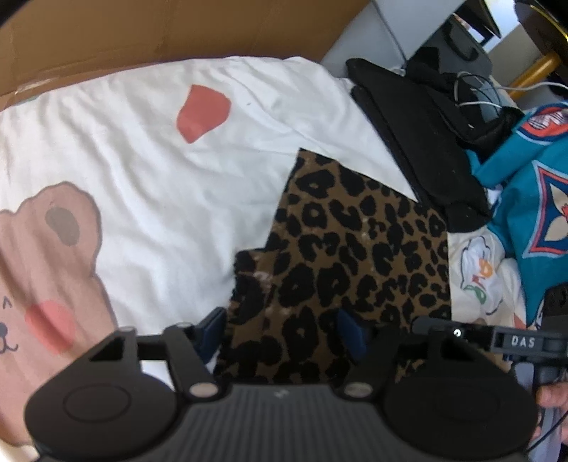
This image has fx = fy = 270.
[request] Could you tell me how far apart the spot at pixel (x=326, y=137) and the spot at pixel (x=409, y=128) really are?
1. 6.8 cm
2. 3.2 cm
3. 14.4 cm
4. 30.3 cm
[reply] 3
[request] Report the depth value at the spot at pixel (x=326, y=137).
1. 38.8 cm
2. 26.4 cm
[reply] 2
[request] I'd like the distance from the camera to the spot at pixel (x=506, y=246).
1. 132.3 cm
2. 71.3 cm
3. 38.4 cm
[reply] 3
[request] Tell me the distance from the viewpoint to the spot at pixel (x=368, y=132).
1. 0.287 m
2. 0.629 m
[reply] 1
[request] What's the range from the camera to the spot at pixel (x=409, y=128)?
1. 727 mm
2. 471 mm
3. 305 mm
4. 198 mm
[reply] 3
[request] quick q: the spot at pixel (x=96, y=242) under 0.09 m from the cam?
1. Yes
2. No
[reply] 2
